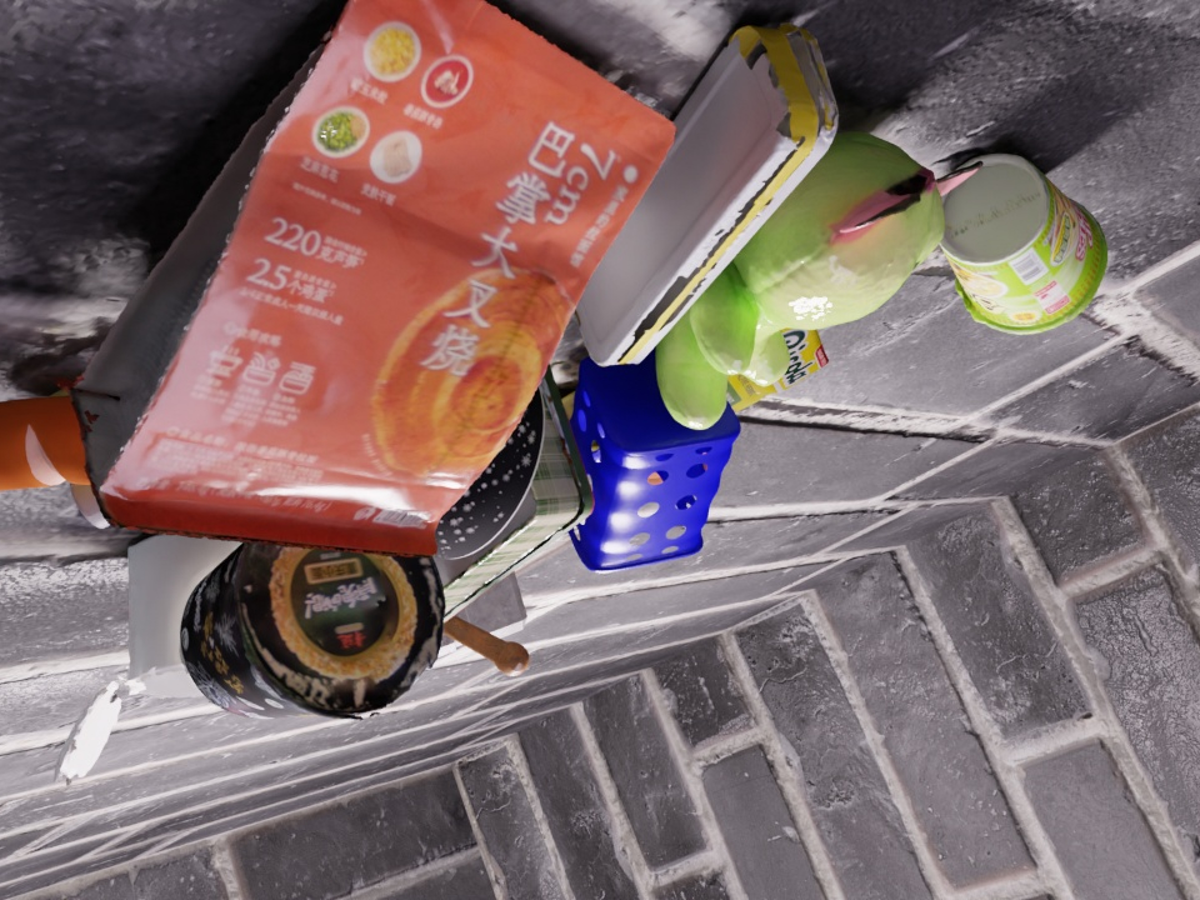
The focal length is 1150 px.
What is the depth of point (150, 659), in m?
0.69
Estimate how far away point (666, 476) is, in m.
0.66
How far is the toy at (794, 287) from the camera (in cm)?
60.2
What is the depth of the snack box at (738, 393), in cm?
79.3
